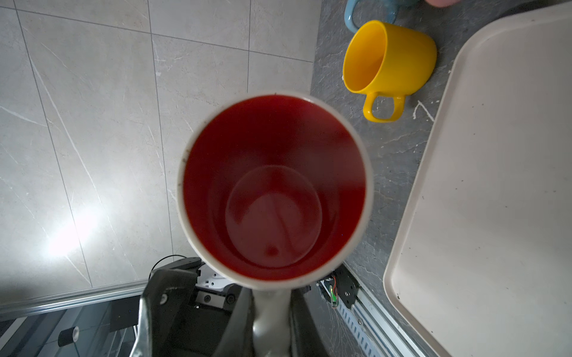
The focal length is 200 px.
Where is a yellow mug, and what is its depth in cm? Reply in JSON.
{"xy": [390, 60], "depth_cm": 24.4}
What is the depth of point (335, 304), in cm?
49.9
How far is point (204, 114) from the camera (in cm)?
60.6
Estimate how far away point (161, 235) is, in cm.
68.2
